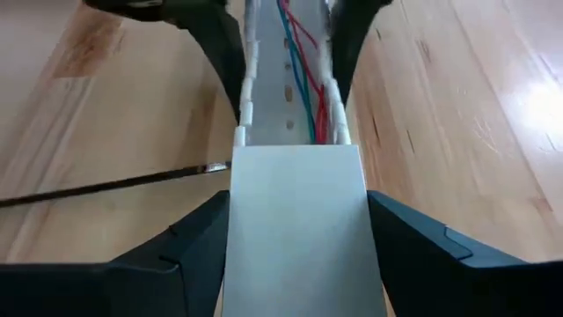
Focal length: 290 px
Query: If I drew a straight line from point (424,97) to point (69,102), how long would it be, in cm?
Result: 22.3 cm
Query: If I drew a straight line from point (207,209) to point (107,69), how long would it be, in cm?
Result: 16.5 cm
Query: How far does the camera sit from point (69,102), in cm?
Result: 18.3 cm
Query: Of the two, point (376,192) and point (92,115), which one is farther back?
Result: Point (92,115)
